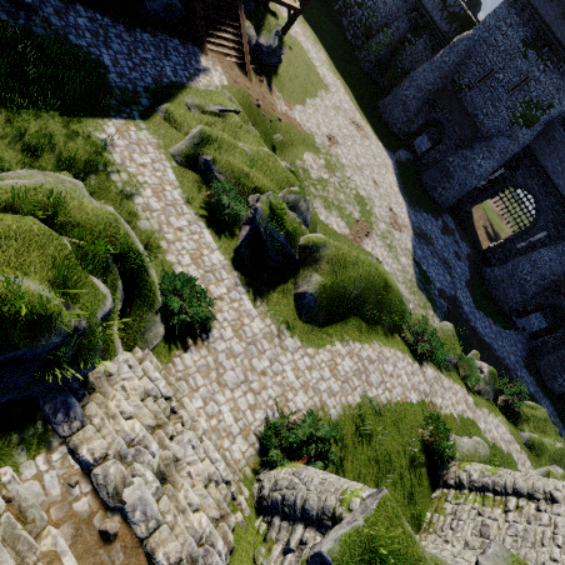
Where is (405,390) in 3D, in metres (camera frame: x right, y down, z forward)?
(5.15, 4.46, 16.53)

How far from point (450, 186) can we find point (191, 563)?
35.8 m

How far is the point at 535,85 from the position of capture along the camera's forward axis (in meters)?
30.1

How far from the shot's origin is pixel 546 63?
2929 cm

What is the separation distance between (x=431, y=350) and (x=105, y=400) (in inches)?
626

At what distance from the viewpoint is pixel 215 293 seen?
43.6 feet

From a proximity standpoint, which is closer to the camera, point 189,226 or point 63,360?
point 63,360

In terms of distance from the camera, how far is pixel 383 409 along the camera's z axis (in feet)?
49.3

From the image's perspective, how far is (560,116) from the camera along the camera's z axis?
32.1 metres

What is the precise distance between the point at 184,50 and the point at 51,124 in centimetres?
899

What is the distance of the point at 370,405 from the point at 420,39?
3810 cm

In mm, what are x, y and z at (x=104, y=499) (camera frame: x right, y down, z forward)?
(-3056, 3737, 7333)

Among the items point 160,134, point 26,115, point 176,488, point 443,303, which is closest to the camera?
point 176,488

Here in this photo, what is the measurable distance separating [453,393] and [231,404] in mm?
13095

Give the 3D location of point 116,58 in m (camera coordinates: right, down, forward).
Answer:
(-6.62, -9.05, 16.12)

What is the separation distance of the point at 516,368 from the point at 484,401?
1218 centimetres

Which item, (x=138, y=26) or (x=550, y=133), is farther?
(x=550, y=133)

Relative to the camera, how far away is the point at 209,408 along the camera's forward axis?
1103 centimetres

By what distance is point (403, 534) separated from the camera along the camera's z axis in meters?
7.61

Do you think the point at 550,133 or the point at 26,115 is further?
the point at 550,133

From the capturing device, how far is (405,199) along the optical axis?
3248cm

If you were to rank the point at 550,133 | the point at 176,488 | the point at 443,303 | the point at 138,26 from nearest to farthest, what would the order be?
the point at 176,488 → the point at 138,26 → the point at 443,303 → the point at 550,133

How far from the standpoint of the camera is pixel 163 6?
719 inches
